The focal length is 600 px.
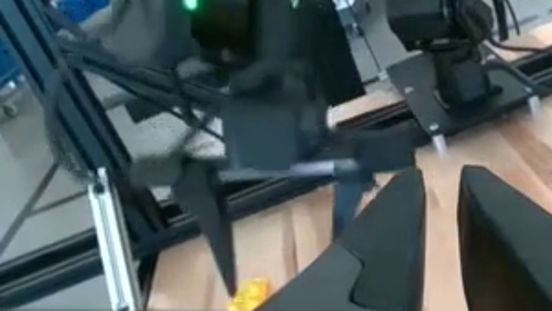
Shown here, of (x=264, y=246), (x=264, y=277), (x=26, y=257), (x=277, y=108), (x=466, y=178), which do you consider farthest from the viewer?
(x=26, y=257)

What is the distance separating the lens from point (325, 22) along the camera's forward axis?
38.18 inches

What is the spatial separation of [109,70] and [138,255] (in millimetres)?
193

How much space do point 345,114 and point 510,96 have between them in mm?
217

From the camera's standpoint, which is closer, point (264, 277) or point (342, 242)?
point (342, 242)

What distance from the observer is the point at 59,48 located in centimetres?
54.9

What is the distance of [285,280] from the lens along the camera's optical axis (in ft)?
1.704

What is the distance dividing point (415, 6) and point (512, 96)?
0.452ft

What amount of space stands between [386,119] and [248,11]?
31.7 centimetres

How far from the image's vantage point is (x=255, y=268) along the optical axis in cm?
55.3

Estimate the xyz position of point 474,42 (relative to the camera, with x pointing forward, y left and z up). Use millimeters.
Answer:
(551, -193, 109)

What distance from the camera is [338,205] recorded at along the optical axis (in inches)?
15.67

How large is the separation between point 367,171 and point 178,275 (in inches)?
10.78

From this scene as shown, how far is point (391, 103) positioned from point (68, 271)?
0.385 metres

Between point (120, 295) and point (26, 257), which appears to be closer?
point (120, 295)

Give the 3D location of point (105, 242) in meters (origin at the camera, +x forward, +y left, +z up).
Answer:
(0.578, 0.148, -0.076)

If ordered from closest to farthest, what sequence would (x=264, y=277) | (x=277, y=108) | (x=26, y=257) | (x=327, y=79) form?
(x=277, y=108) < (x=264, y=277) < (x=26, y=257) < (x=327, y=79)

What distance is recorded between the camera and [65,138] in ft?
1.952

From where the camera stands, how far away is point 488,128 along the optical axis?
1.905ft

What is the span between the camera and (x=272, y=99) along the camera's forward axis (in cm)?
36.5

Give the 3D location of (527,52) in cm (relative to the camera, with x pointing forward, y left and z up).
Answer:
(64.9, -29.3, 12.0)

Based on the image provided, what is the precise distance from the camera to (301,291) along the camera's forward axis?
65 mm

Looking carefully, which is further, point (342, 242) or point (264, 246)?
point (264, 246)
